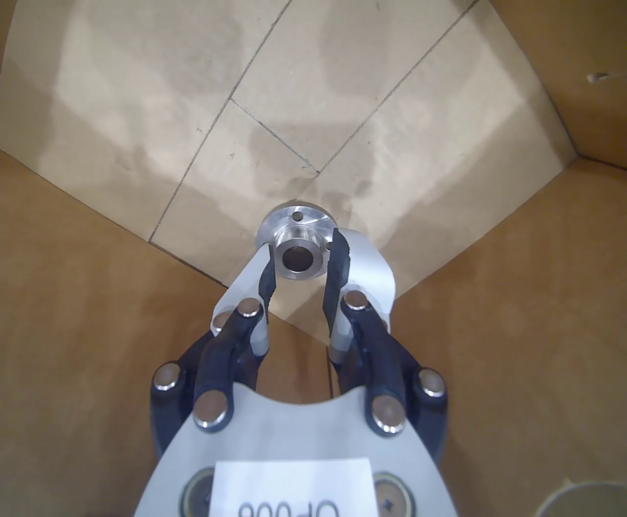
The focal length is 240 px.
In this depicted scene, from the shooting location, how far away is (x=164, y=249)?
167 millimetres

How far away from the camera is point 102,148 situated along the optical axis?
129mm

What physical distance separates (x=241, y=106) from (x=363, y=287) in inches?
4.27

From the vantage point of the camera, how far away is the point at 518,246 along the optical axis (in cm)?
13.1

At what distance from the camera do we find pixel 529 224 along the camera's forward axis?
13.1 cm

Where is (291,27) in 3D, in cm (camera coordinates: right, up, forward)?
(-0.5, 10.4, 10.2)

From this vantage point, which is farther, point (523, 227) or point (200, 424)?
point (523, 227)

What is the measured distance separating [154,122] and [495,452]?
0.754ft

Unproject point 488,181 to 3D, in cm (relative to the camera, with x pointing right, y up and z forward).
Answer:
(11.2, 4.3, 13.5)

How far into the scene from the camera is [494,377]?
4.28 inches

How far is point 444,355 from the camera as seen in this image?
13.4 cm

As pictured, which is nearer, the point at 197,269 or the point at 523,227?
the point at 523,227

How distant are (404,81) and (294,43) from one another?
0.185ft

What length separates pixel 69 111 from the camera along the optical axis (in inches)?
4.67

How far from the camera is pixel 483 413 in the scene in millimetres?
105

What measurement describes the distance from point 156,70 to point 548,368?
0.229 m

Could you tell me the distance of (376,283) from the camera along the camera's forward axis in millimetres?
101

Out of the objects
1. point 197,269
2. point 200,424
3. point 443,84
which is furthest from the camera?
point 197,269

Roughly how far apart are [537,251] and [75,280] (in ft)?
0.810

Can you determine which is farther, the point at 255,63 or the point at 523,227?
the point at 523,227

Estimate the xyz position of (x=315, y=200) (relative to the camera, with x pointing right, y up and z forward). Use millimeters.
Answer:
(7, 32, 146)

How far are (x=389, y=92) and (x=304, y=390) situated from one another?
19.9cm

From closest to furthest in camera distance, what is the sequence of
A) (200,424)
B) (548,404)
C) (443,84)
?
(200,424) → (548,404) → (443,84)
